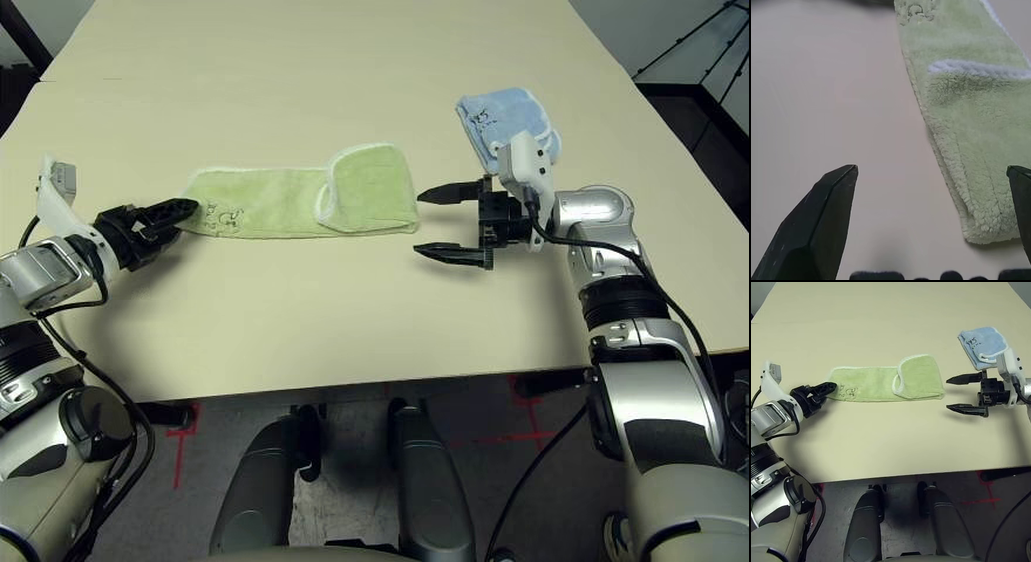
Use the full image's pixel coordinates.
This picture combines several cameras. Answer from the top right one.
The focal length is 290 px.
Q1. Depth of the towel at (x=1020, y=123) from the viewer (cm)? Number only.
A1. 20.7

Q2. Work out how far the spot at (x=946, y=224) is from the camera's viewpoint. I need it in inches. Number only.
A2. 7.1

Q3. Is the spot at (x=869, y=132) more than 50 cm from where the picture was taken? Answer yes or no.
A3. No.

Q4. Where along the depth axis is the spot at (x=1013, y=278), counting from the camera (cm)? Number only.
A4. 6.2

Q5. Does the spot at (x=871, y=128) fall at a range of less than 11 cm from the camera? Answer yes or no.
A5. No.

